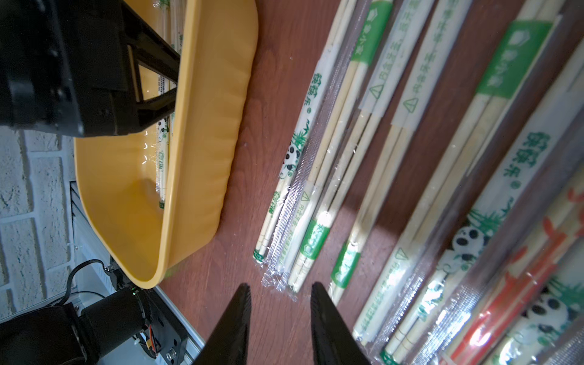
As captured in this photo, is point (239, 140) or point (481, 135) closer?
point (481, 135)

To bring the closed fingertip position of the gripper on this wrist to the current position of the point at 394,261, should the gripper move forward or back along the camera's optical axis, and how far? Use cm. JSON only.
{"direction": "forward", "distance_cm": 2.3}

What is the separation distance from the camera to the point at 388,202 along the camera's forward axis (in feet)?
0.387

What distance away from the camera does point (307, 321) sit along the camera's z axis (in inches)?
6.35

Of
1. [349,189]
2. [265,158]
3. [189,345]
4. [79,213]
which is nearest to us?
[349,189]

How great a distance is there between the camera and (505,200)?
3.60 inches

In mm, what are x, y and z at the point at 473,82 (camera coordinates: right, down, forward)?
(86, -42, 93)

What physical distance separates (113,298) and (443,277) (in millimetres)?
375

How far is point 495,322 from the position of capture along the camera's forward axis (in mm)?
99

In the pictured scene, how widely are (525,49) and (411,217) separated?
79 mm

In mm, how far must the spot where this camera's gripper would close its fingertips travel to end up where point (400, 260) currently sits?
69

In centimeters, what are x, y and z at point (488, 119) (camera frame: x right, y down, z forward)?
(9.0, -2.6, 9.1)

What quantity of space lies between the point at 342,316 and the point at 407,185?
97 mm

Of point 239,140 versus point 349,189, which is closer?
point 349,189

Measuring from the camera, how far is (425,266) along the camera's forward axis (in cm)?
11.2

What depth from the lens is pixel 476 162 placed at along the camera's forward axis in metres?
0.095

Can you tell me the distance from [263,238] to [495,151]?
146mm

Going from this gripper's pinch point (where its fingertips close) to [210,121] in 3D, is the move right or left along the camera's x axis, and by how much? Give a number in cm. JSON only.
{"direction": "left", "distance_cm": 4.9}

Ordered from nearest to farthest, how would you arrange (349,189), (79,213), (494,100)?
(494,100)
(349,189)
(79,213)

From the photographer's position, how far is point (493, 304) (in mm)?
98

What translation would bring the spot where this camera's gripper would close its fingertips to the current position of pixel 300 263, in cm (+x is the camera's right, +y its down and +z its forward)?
(1.1, 0.6, 5.7)

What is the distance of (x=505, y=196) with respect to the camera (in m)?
0.091

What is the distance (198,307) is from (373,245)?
22.1 cm

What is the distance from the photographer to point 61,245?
470mm

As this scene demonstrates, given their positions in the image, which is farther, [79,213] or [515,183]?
[79,213]

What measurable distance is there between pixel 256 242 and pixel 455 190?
14.1 cm

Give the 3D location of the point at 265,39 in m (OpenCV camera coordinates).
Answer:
(-0.014, -0.091, 0.141)
